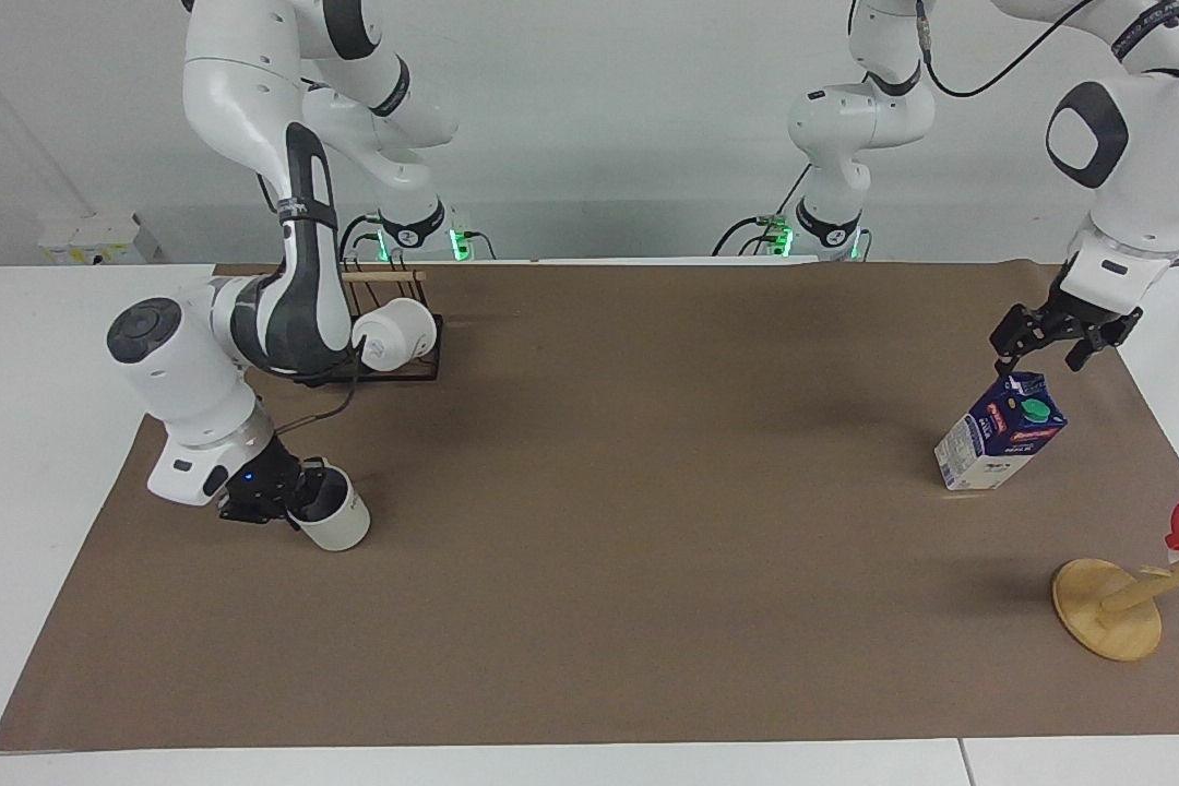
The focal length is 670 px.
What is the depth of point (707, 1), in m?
1.470
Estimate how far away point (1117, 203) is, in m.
0.624
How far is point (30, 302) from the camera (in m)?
1.162
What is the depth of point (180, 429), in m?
0.663
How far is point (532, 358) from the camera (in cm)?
111.5
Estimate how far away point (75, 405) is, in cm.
104.1
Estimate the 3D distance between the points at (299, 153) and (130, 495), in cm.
60.0
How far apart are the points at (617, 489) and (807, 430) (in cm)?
31.4
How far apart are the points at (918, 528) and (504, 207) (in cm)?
141.8
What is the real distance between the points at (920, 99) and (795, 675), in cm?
91.7
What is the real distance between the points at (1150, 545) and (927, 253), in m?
1.367
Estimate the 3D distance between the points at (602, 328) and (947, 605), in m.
0.668
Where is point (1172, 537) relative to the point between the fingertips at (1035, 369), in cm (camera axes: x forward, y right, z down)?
-13.0, 6.1, 17.7
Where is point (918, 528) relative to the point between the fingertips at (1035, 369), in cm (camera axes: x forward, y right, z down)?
12.7, -8.7, 22.0
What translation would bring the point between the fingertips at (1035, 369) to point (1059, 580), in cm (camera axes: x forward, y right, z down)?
8.8, 8.6, 28.1
